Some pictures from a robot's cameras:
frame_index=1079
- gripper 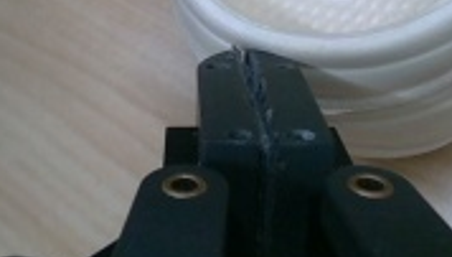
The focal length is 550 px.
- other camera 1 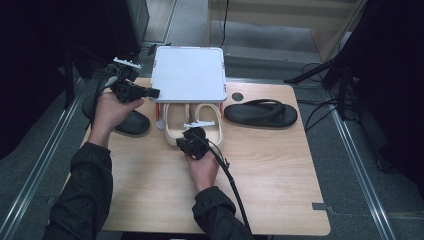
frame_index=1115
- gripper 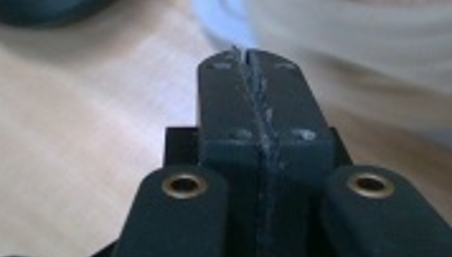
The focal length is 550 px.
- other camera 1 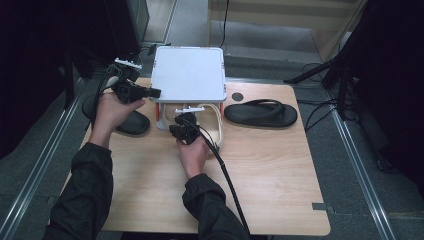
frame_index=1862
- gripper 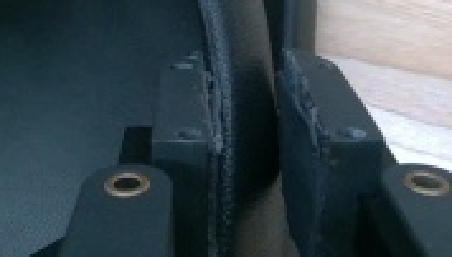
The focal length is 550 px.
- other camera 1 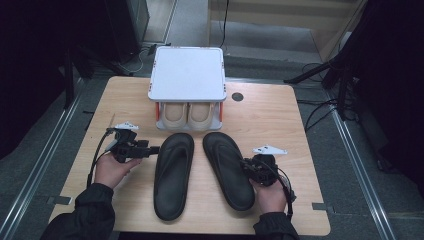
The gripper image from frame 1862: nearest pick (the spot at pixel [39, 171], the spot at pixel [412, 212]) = the spot at pixel [412, 212]
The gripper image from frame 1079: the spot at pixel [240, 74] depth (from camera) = 4.0 in
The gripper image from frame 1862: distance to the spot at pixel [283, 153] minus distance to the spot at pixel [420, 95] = -2.4 in
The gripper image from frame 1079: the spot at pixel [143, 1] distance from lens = 7.7 in
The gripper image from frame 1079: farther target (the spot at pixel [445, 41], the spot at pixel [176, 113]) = the spot at pixel [176, 113]
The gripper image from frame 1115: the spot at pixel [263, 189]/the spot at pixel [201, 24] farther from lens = the spot at pixel [201, 24]
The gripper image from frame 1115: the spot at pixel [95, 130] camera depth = 7.4 in
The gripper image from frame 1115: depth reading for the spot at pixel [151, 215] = 2.7 in
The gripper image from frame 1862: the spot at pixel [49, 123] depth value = 6.5 in
